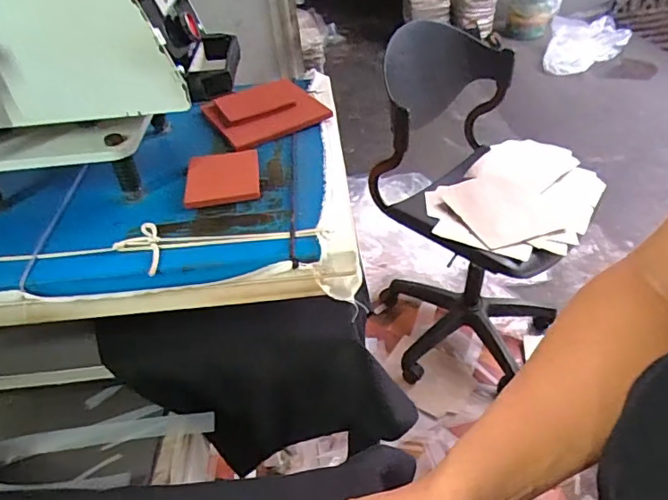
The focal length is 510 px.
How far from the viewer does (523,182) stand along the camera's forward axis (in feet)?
4.209

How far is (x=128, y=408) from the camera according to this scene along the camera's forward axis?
581mm

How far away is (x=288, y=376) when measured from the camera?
57.0 cm

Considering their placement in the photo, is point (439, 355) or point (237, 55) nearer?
point (237, 55)

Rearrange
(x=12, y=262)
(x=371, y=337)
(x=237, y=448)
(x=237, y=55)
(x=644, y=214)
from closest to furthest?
(x=12, y=262) → (x=237, y=55) → (x=237, y=448) → (x=371, y=337) → (x=644, y=214)

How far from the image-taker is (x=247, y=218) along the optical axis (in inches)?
19.86

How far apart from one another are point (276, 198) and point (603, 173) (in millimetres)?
2240

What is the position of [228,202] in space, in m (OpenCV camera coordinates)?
(-0.108, -0.049, 0.521)

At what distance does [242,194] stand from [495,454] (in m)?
0.337

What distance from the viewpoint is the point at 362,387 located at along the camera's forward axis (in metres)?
0.578

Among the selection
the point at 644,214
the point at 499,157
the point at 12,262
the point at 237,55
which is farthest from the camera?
the point at 644,214

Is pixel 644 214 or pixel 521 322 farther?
pixel 644 214

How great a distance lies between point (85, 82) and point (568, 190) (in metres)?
1.142

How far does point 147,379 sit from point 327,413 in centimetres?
21.1

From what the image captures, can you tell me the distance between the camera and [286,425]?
627mm

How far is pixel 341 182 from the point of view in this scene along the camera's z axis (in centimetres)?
54.3

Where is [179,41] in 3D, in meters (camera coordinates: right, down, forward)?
(-0.156, -0.209, 0.512)

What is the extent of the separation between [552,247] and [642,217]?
1187mm

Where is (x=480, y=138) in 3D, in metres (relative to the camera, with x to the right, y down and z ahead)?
(0.736, -0.557, 2.556)

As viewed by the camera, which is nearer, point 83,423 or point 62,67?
point 62,67

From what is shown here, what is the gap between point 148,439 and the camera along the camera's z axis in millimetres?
556

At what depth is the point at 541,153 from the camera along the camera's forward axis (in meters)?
1.373

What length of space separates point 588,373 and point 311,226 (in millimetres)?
263
